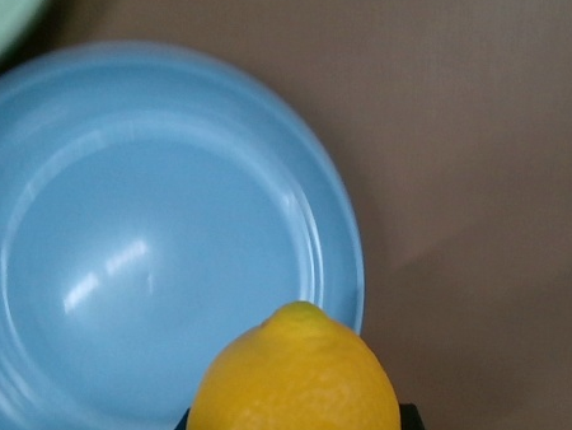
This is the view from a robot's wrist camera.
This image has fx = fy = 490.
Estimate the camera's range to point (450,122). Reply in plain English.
From the viewpoint of this photo, point (450,122) is 22 cm away.
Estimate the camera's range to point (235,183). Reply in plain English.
From the viewpoint of this photo, point (235,183) is 22 cm away.
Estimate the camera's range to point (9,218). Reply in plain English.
From the viewpoint of this photo, point (9,218) is 23 cm away.
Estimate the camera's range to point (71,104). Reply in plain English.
From the viewpoint of this photo, point (71,104) is 22 cm away.
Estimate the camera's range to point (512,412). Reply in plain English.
From the viewpoint of this photo, point (512,412) is 21 cm away.
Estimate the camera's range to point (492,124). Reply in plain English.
From the viewpoint of this photo, point (492,124) is 22 cm away.
